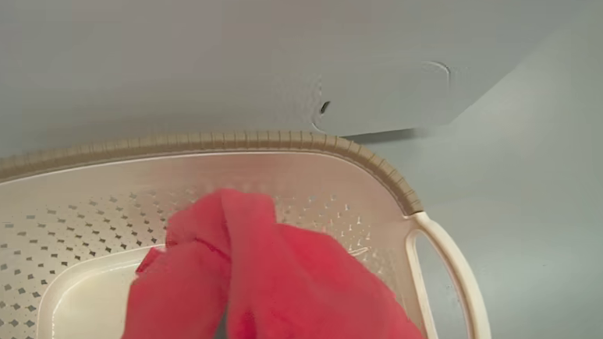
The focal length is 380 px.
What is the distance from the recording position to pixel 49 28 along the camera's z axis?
0.143m

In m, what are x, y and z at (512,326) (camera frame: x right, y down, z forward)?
(0.204, 0.152, 0.364)

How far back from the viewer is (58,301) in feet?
0.842

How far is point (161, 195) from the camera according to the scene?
21.7cm

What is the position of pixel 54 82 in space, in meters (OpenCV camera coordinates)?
(-0.118, -0.042, 0.173)

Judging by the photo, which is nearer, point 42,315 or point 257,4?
point 257,4

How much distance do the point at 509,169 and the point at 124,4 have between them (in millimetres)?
417

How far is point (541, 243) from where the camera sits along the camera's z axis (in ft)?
1.334

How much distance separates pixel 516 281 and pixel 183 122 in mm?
354

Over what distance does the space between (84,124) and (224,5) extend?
0.374ft

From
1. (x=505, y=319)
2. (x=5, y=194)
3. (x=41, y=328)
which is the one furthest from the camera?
(x=505, y=319)

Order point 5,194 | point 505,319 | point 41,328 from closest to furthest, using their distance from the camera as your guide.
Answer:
point 5,194, point 41,328, point 505,319

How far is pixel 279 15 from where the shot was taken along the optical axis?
0.184 metres

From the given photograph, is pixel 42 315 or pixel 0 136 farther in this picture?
pixel 42 315

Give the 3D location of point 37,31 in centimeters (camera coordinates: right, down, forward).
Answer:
(-10.4, -5.5, 14.2)

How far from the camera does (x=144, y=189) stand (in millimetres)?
208

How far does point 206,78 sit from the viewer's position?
0.210 m

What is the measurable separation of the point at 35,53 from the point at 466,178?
391 millimetres

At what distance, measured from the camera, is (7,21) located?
13.2 centimetres

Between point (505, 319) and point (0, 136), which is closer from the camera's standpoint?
point (0, 136)

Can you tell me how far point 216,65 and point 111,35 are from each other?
57 millimetres

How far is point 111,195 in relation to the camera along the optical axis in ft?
0.670

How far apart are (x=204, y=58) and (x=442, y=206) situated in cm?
28.9
